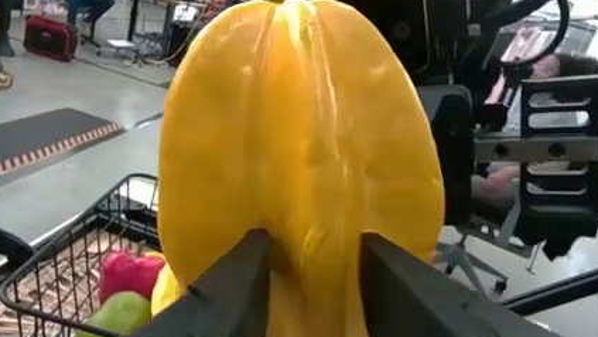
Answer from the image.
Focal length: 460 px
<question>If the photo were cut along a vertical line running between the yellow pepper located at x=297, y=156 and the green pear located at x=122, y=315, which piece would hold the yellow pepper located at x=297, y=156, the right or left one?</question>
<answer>right</answer>
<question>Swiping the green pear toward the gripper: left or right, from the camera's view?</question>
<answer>right</answer>
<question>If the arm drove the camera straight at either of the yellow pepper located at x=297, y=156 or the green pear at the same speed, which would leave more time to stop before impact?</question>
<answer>the green pear</answer>
